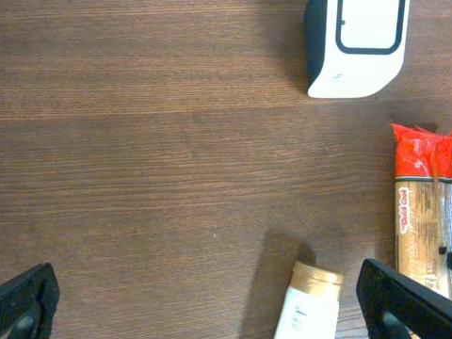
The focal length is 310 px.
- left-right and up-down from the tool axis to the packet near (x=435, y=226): 0.241 m right; 0.124 m down
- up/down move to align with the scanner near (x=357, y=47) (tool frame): 0.049 m up
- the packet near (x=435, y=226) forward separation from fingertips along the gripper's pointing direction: 0.195 m
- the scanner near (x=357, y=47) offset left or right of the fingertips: 0.149 m right
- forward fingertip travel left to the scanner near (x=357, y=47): 0.262 m
